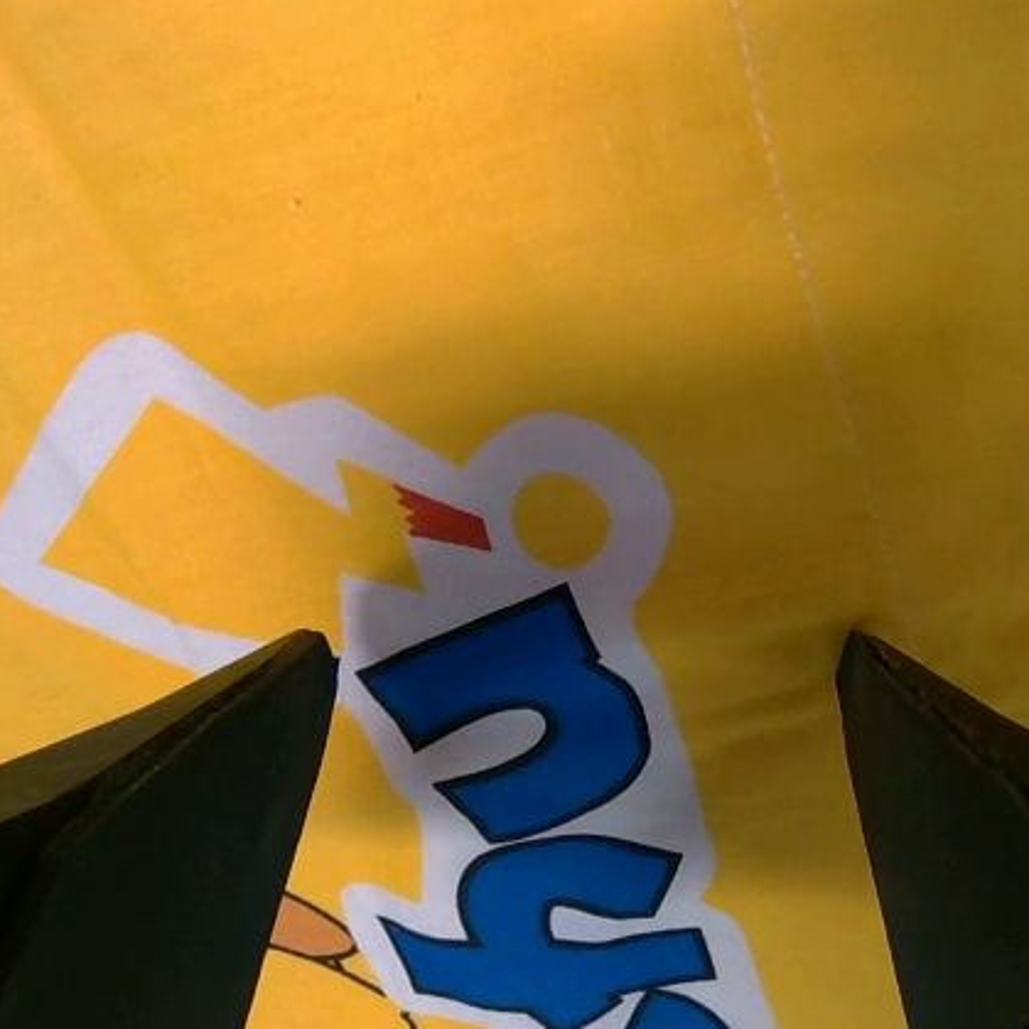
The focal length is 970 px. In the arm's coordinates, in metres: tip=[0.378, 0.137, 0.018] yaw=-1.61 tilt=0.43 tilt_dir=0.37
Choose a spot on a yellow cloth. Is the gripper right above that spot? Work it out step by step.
Yellow cloth: at (885, 236)
Where the gripper would land: (587, 656)
Error right in the picture ~ 0.037 m
Error up in the picture ~ 0.064 m
Picture right, in the arm's axes = (cos(yaw), sin(yaw)) = (cos(-1.61), sin(-1.61)) = (-0.039, -0.999)
Picture up, in the arm's axes = (-sin(yaw), cos(yaw)) = (0.999, -0.039)
Move = error right * picture right + error up * picture up = 0.037 * (-0.039, -0.999) + 0.064 * (0.999, -0.039) = (0.062, -0.039) m
New position = tip + move = (0.378, 0.137) + (0.062, -0.039) = (0.440, 0.098) m
Length of the move = sqrt(0.062**2 + (-0.039)**2) = 0.073 m
Lined up (within 0.02 m)? 0.073 >= 0.02, so no
